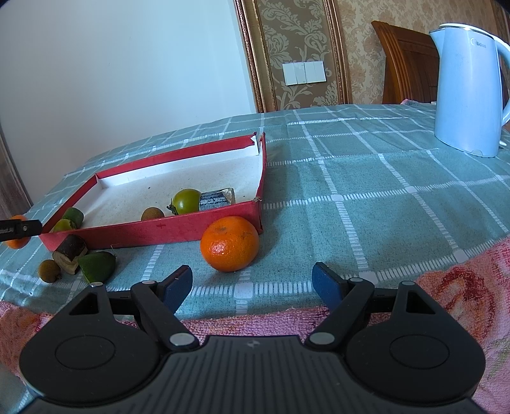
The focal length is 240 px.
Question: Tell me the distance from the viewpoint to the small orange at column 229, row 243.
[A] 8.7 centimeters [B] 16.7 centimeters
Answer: [B]

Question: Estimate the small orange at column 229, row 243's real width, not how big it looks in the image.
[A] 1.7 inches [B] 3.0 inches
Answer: [A]

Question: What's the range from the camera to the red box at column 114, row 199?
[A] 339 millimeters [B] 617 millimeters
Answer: [A]

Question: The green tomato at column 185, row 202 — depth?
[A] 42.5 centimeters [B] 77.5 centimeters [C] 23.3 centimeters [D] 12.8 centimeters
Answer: [C]

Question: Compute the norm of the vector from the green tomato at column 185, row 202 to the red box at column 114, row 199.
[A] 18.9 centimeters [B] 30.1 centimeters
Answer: [A]

